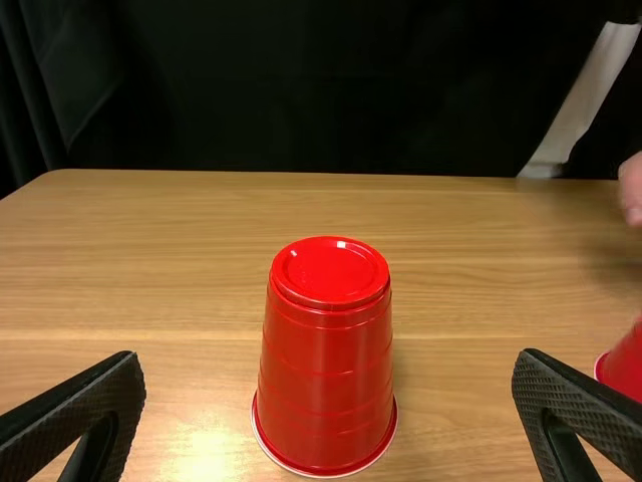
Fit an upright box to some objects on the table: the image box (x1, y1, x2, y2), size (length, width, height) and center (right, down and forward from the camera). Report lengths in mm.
- red plastic cup: [252, 236, 397, 478]; [73, 72, 114]; [3, 70, 219] mm

